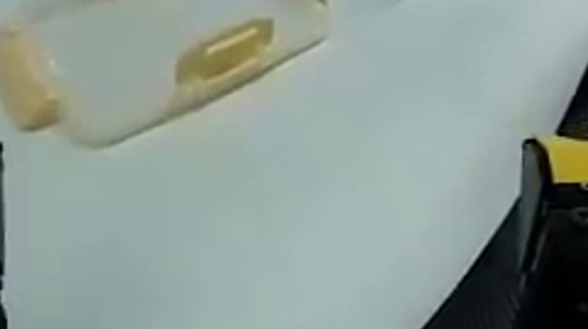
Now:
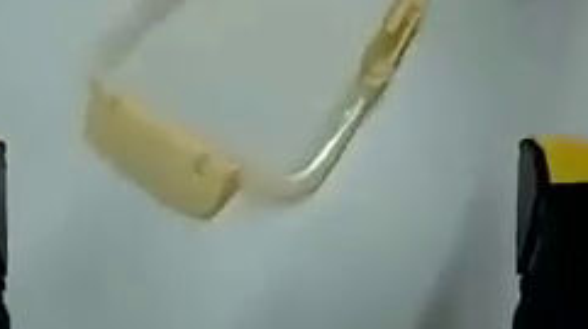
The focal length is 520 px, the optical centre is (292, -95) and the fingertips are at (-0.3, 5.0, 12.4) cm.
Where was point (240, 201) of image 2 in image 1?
[54, 130]
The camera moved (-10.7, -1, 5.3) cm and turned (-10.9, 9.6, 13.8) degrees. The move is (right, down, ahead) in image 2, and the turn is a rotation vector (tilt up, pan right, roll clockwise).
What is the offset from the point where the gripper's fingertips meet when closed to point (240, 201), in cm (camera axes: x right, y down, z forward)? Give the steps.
Same point in image 1: (54, 130)
Lens distortion: too large to triangulate
Depth by eye ≈ 16.1 cm
Right of the camera ≈ -1.8 cm
Down from the camera ≈ 10.4 cm
From the fingertips = (right, down, depth) - fingertips = (-1.8, 10.4, 16.1) - (-0.3, 5.0, 12.4) = (-1.5, 5.4, 3.7) cm
Between the fingers? no
